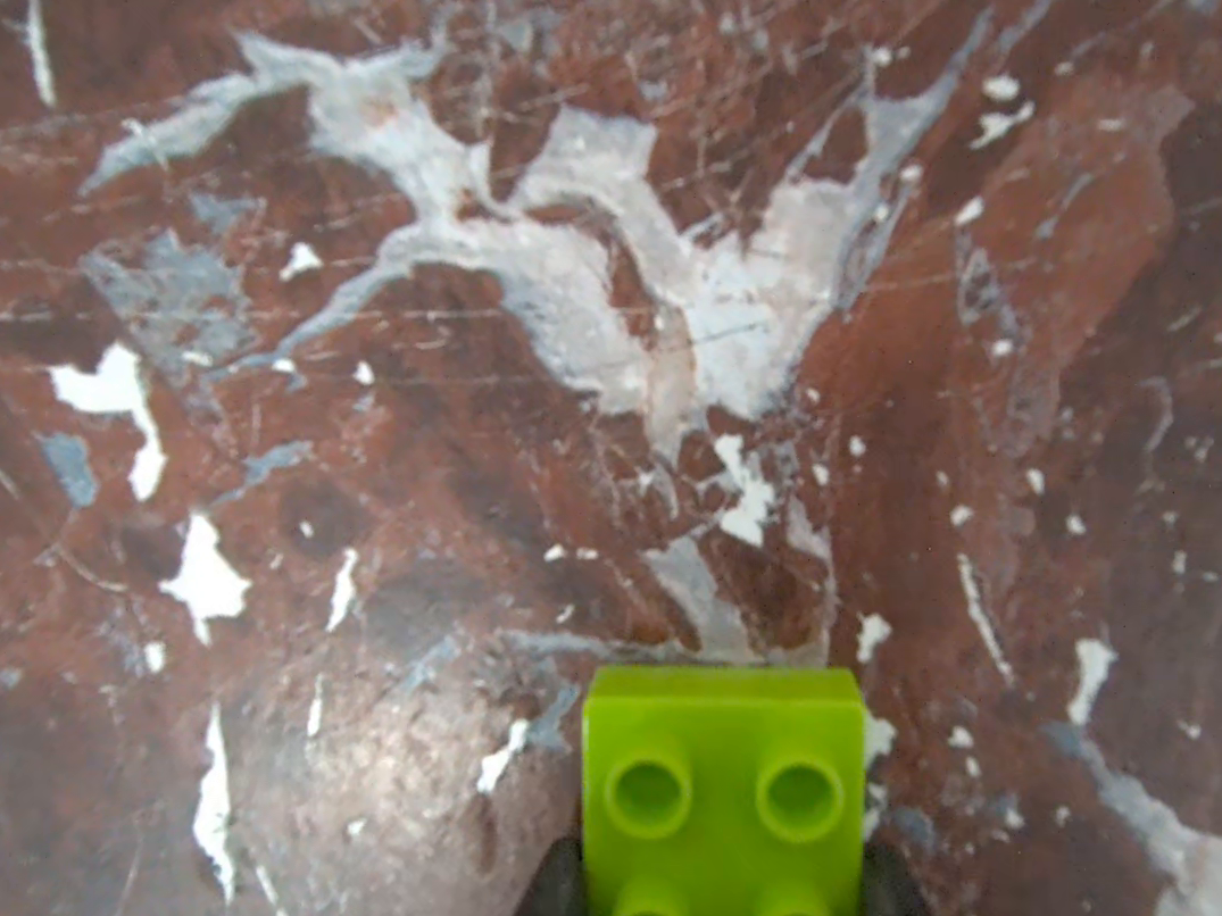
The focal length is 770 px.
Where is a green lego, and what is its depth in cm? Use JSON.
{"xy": [722, 758], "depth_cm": 8.3}
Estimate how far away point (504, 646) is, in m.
0.095
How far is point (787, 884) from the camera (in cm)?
8.3
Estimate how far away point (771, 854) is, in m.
0.083
